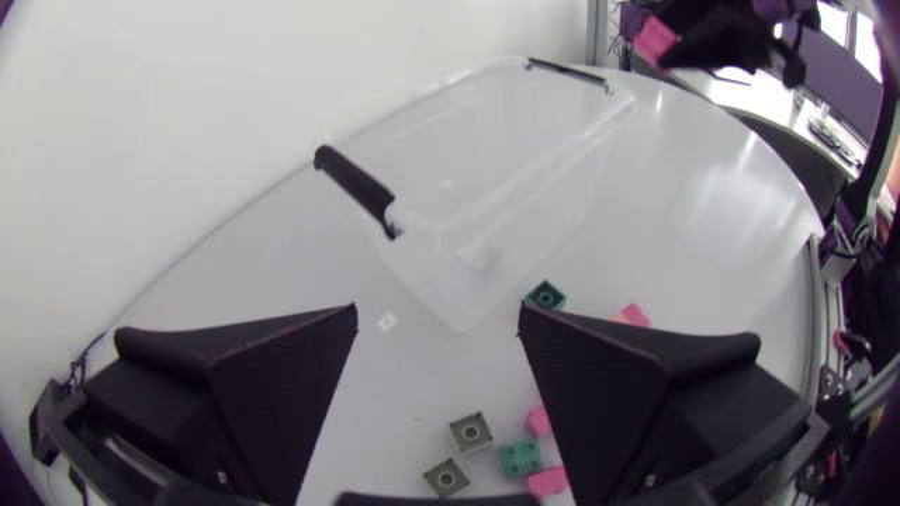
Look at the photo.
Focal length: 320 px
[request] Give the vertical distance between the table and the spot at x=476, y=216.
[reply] Its height is 17.5cm.
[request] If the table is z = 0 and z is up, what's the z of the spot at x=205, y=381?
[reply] It's 25.5cm up.
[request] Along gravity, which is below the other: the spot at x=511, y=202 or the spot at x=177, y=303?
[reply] The spot at x=177, y=303 is lower.
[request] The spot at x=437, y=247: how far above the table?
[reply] It's 16.7cm up.
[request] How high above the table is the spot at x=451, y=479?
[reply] It's 1.7cm up.
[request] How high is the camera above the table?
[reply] It's 29.3cm up.
